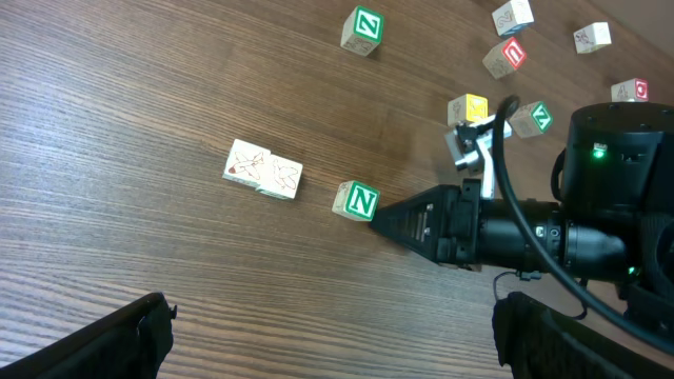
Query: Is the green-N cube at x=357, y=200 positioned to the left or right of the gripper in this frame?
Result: right
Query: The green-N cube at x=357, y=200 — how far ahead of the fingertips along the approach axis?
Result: ~20.1 centimetres
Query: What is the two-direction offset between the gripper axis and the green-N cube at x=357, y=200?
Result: 1.8 centimetres right; 7.1 centimetres down
